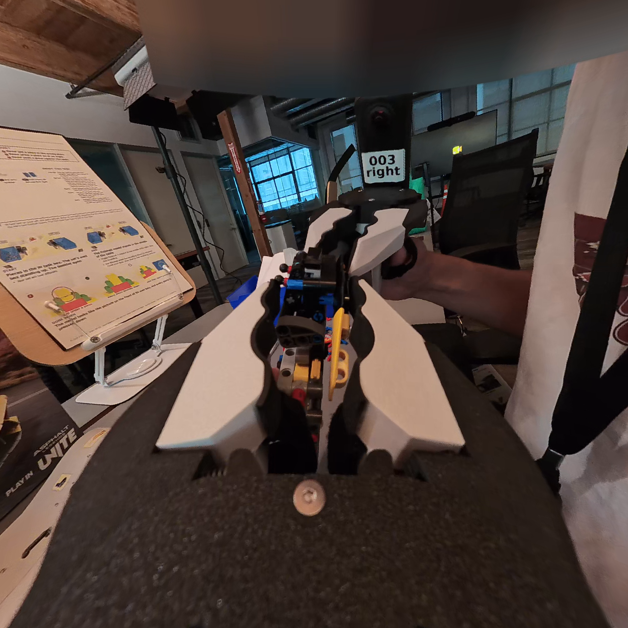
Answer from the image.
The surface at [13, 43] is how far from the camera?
286.3cm
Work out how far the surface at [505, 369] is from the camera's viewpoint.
72.5cm
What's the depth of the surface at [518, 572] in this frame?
4.1cm
